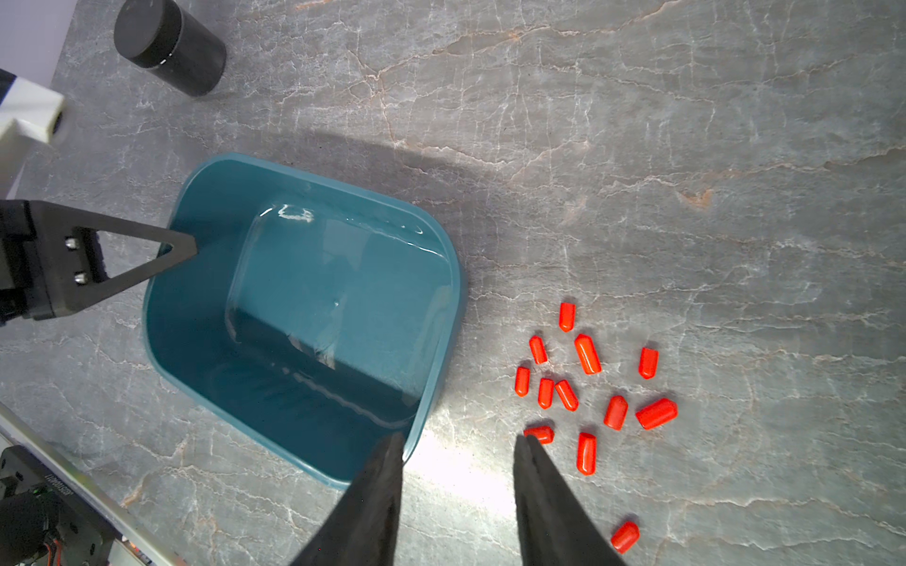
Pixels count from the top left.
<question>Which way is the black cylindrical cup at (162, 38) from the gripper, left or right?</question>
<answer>Going by the photo, left.</answer>
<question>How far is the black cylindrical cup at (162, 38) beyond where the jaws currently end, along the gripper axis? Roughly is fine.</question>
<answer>That'd be 28 centimetres.</answer>
